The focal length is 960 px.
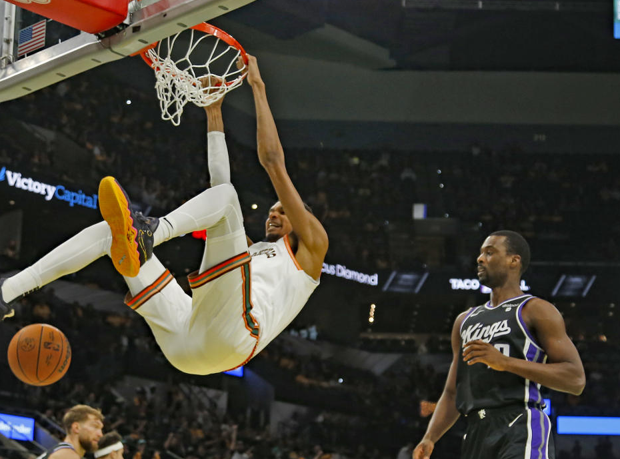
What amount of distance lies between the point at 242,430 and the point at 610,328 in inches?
445

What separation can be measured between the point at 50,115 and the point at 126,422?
7793mm

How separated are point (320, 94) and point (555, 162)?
24.0 ft

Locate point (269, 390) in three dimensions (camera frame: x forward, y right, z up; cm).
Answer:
(2655, -112, -446)

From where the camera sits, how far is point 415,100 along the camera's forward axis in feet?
92.7

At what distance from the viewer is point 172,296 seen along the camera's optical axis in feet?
18.0

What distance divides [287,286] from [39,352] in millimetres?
2999

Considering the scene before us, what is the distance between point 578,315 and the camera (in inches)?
1088

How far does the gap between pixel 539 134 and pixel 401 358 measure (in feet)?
25.5

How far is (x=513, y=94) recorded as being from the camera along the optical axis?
93.2 feet

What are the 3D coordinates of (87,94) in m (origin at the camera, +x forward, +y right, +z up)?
(24.78, -5.74, 3.49)

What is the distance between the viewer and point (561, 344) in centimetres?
494

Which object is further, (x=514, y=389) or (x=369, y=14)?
(x=369, y=14)

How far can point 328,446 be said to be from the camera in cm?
2488

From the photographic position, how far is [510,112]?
28.4 metres

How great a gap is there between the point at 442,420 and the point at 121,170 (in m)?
19.8

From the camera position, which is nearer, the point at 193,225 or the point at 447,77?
the point at 193,225

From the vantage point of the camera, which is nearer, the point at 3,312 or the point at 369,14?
the point at 3,312

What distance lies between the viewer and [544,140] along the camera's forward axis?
94.5ft

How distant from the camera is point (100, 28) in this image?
5.35 m

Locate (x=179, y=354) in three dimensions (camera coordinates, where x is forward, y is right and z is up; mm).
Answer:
(5396, -741, -709)
